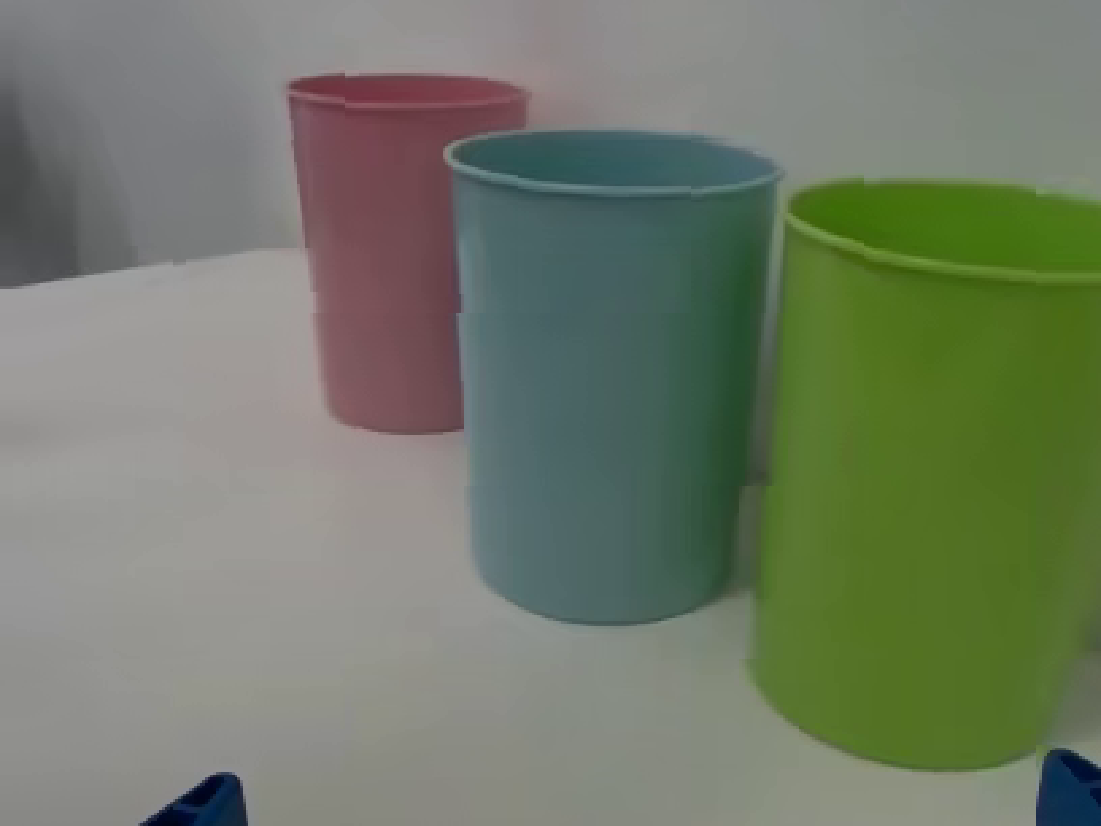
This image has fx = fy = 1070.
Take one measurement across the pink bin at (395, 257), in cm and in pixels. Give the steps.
Physical size ≈ 27.2 cm
Edges: (407, 74), (407, 433)
Apparent size = 433 - 74 = 359 px
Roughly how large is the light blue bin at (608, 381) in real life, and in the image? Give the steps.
Physical size ≈ 26.9 cm
Edges: (612, 130), (612, 624)
Apparent size = 624 - 130 = 494 px
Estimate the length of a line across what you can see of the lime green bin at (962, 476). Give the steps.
Physical size ≈ 26.7 cm
Edges: (850, 752), (1005, 184)
Apparent size = sqrt((1005 - 850)^2 + (752 - 184)^2) = 589 px
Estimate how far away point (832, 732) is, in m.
0.47
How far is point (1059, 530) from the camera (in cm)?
40.8
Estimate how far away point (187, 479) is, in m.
0.67
